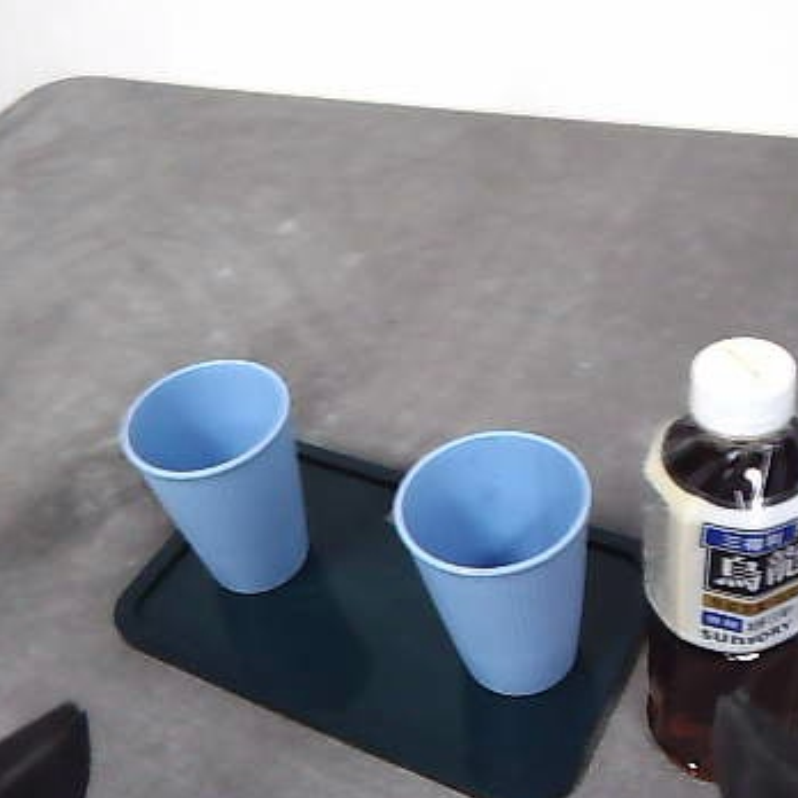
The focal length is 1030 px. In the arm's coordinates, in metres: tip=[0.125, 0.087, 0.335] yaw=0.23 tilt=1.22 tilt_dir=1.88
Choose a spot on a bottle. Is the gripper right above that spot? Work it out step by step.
Bottle: pixel (737, 471)
Going straight down, the gripper lands: below the picture
Offset right in the picture ≈ 0.082 m
Offset up in the picture ≈ 0.179 m
Picture right, in the arm's axes = (cos(yaw), sin(yaw)) = (cos(0.23), sin(0.23)) = (0.974, 0.228)
Picture up, in the arm's axes = (-sin(yaw), cos(yaw)) = (-0.228, 0.974)
Move = offset right · picture right + offset up · picture up = 0.082 · (0.974, 0.228) + 0.179 · (-0.228, 0.974) = (0.039, 0.193) m
New position = tip + move = (0.125, 0.087) + (0.039, 0.193) = (0.164, 0.280) m
Distance to move = √(0.039² + 0.193²) = 0.197 m
Lined up (within 0.02 m)? 0.197 ≥ 0.02, so no
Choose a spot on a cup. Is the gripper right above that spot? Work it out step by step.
Cup: pixel (491, 505)
Going straight down, the gripper lands: below the picture
Offset right in the picture ≈ -0.005 m
Offset up in the picture ≈ 0.280 m
Picture right, in the arm's axes = (cos(yaw), sin(yaw)) = (cos(0.23), sin(0.23)) = (0.974, 0.228)
Picture up, in the arm's axes = (-sin(yaw), cos(yaw)) = (-0.228, 0.974)
Move = offset right · picture right + offset up · picture up = -0.005 · (0.974, 0.228) + 0.280 · (-0.228, 0.974) = (-0.069, 0.272) m
New position = tip + move = (0.125, 0.087) + (-0.069, 0.272) = (0.056, 0.359) m
Distance to move = √((-0.069)² + 0.272²) = 0.281 m
Lined up (within 0.02 m)? 0.281 ≥ 0.02, so no
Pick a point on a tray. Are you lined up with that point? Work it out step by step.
Tray: pixel (345, 650)
Going straight down, the gripper lands: below the picture
Offset right in the picture ≈ -0.090 m
Offset up in the picture ≈ 0.258 m
Picture right, in the arm's axes = (cos(yaw), sin(yaw)) = (cos(0.23), sin(0.23)) = (0.974, 0.228)
Picture up, in the arm's axes = (-sin(yaw), cos(yaw)) = (-0.228, 0.974)
Move = offset right · picture right + offset up · picture up = -0.090 · (0.974, 0.228) + 0.258 · (-0.228, 0.974) = (-0.146, 0.231) m
New position = tip + move = (0.125, 0.087) + (-0.146, 0.231) = (-0.021, 0.318) m
Distance to move = √((-0.146)² + 0.231²) = 0.273 m
Lined up (within 0.02 m)? 0.273 ≥ 0.02, so no
